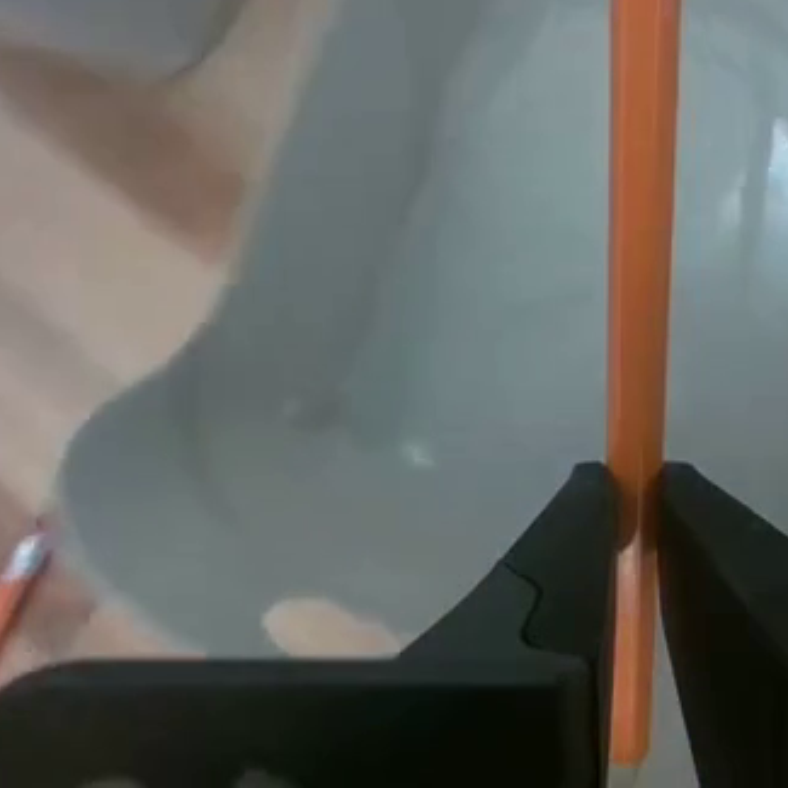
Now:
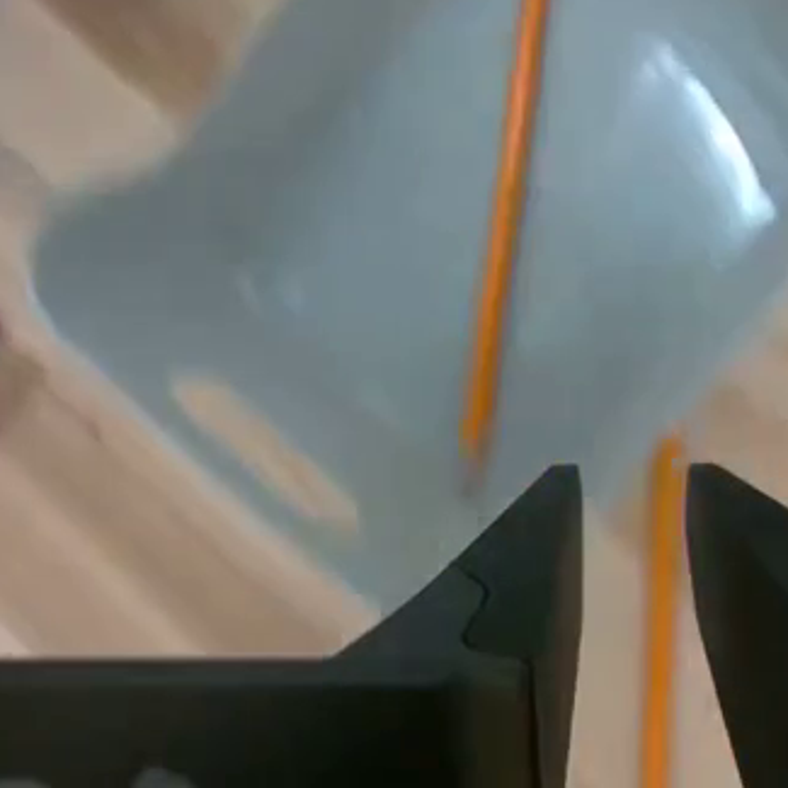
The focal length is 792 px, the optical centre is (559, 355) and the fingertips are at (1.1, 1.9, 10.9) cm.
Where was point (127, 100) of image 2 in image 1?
[171, 257]
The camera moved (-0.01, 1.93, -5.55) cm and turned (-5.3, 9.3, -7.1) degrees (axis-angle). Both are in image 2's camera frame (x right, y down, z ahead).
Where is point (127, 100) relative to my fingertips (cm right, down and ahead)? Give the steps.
Same point in image 1: (171, 257)
Lens distortion: small
Corrected for the turn = (171, 257) rotated by (5.3, -9.3, 7.1) degrees = (9, 106)
Shift in x = 9 - 127 = -118 px
Pixels from centre = 9 - 559 = -550 px
Depth = (focal length * move right - pixels from centre * move ahead) / shift = (792 * (-0.01) - (-550) * (-5.55)) / (-118) = (-7.92 - 3052.5) / (-118) = -3060.42 / (-118) = 25.9 cm
Right of the camera: about -14.3 cm
Down from the camera: about -8.4 cm
From the fingertips = (right, down, depth) - fingertips = (-14.3, -8.4, 25.9) - (1.1, 1.9, 10.9) = (-15.4, -10.3, 15.0) cm
Would closing now pinch that exact spot? no
